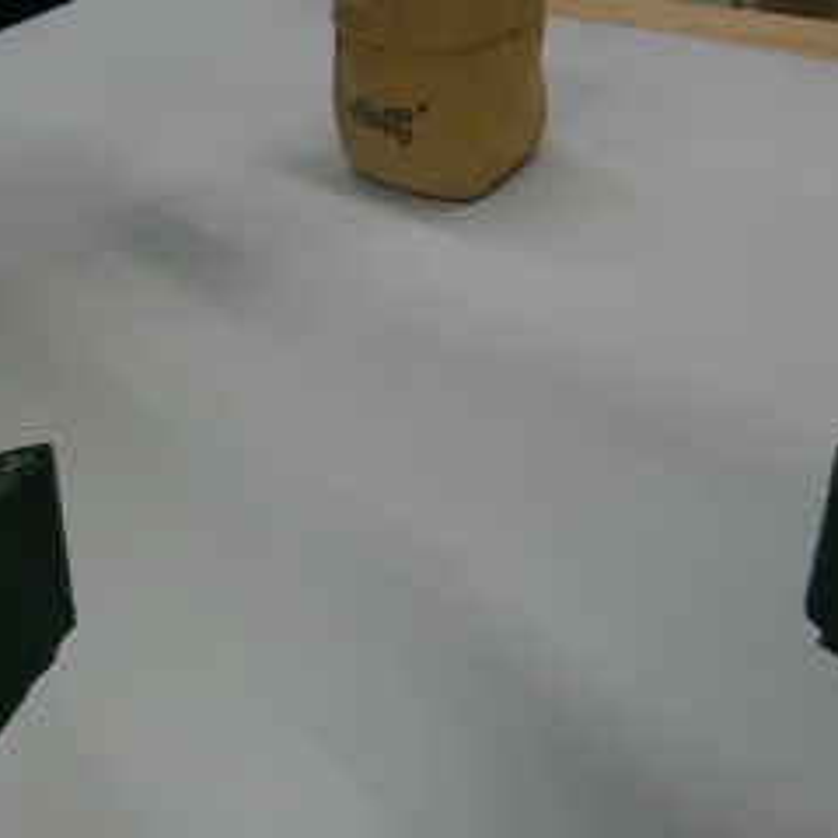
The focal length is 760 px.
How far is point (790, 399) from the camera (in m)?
0.20
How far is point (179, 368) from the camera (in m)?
0.25
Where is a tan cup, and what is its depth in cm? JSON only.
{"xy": [438, 78], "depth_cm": 26.0}
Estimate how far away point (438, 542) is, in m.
0.19
